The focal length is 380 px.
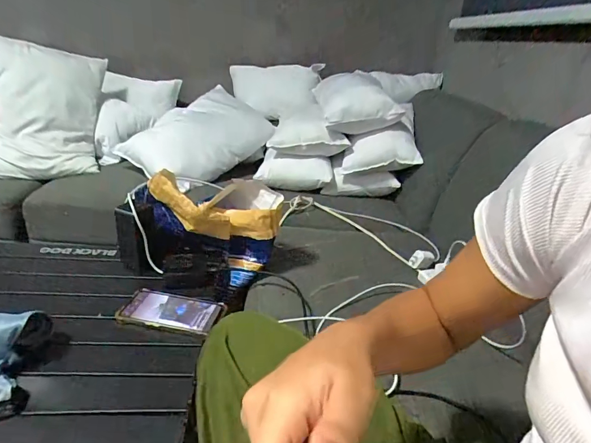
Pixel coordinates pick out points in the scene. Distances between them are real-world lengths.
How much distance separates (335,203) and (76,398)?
0.933 meters

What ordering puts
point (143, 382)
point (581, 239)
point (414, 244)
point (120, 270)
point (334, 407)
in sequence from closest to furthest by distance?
point (334, 407) < point (581, 239) < point (143, 382) < point (120, 270) < point (414, 244)

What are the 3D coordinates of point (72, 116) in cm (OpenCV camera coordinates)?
(-73.3, -34.7, 124.6)

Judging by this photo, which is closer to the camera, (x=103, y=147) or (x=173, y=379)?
(x=173, y=379)

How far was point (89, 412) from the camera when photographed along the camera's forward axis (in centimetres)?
47.4

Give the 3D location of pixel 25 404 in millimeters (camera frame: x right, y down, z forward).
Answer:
(-339, 230, 477)

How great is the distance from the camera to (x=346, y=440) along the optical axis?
0.532 feet

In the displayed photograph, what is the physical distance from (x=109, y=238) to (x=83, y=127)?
0.413 metres

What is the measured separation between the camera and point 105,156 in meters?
1.393

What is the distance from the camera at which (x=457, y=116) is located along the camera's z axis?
1.361m

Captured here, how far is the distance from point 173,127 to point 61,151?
0.373m

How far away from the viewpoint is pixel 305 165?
1.297m

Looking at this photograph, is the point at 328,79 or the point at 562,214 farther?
the point at 328,79

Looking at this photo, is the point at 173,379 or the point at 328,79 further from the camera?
the point at 328,79

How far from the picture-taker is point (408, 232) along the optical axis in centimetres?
104.5

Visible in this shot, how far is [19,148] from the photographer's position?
1.172m

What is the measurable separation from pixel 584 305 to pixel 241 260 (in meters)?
0.665

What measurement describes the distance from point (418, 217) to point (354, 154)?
0.299m

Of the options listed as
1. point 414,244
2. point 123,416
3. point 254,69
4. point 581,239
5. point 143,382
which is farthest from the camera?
point 254,69

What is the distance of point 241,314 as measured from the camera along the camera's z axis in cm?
49.6

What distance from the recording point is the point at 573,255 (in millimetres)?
220

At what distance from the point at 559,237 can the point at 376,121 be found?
1.013m

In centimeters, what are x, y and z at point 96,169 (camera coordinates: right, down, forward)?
(-68.3, -18.0, 130.1)
